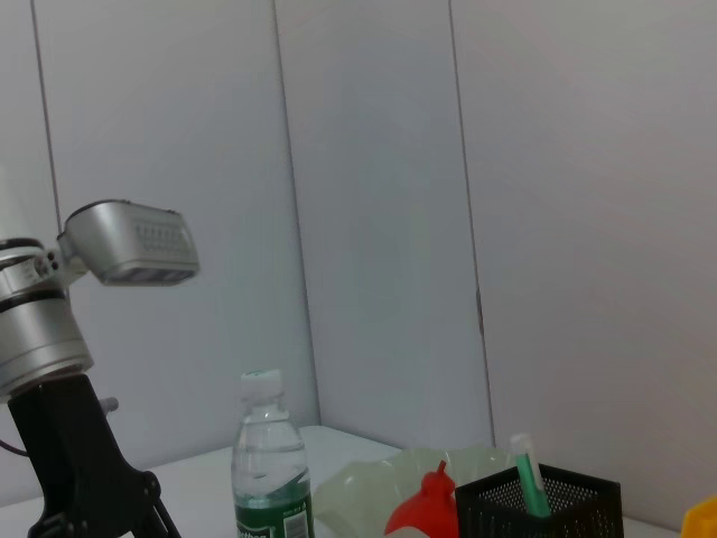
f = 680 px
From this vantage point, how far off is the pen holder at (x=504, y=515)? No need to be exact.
about 39 cm
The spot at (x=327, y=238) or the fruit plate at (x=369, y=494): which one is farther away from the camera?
the spot at (x=327, y=238)
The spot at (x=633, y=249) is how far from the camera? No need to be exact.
about 58 cm
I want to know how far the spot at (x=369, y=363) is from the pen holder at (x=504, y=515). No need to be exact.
about 56 cm
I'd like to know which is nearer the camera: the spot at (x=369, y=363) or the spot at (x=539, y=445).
the spot at (x=539, y=445)
